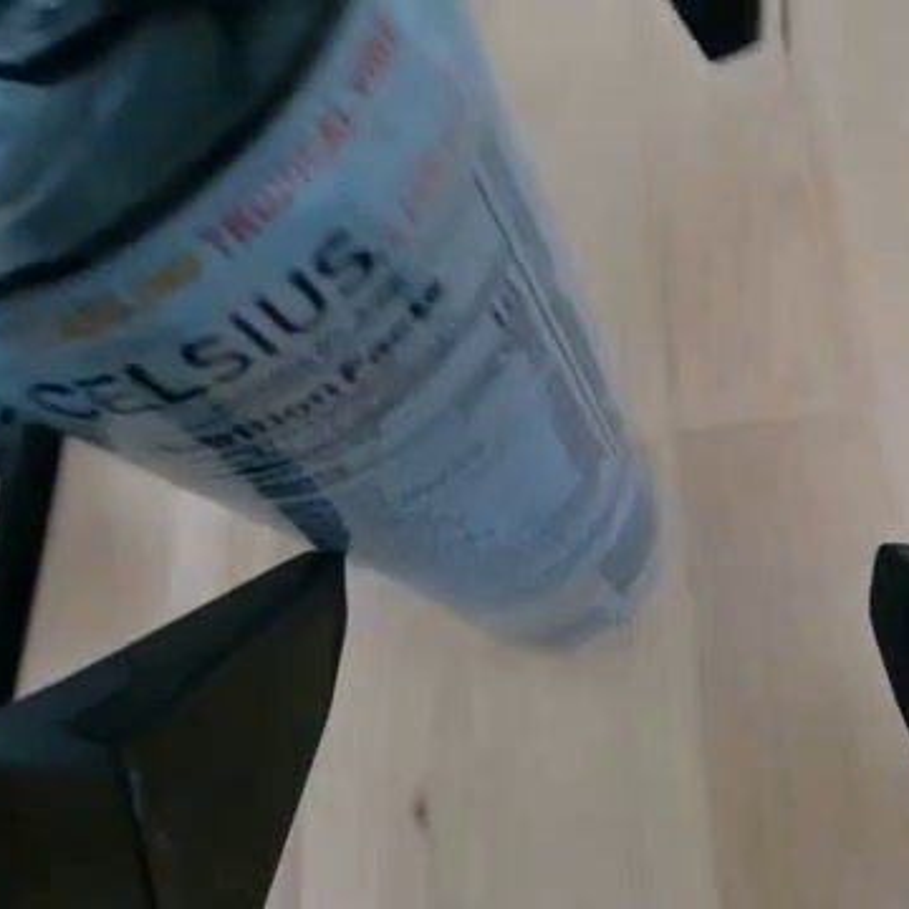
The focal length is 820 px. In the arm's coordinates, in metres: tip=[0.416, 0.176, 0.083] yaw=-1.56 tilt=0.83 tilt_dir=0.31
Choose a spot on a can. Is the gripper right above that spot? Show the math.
Can: at (233, 301)
Where the gripper would land: (694, 685)
Error right in the picture ≈ -0.015 m
Error up in the picture ≈ 0.009 m
Picture right, in the arm's axes = (cos(yaw), sin(yaw)) = (cos(-1.56), sin(-1.56)) = (0.011, -1.000)
Picture up, in the arm's axes = (-sin(yaw), cos(yaw)) = (1.000, 0.011)
Move = error right · picture right + error up · picture up = -0.015 · (0.011, -1.000) + 0.009 · (1.000, 0.011) = (0.009, 0.015) m
Goal = tip + move = (0.416, 0.176) + (0.009, 0.015) = (0.425, 0.191) m
Distance to move = √(0.009² + 0.015²) = 0.017 m
Lined up (within 0.02 m)? 0.017 < 0.02, so yes
